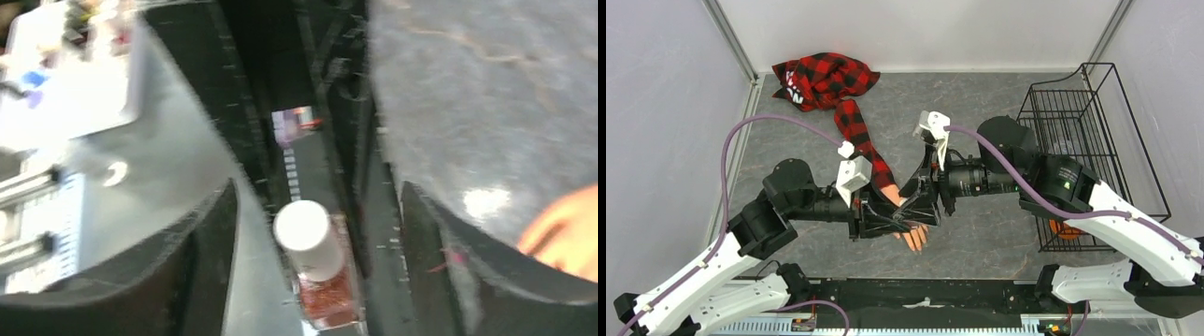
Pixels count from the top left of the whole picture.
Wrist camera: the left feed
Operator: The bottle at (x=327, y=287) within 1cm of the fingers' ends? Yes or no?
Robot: no
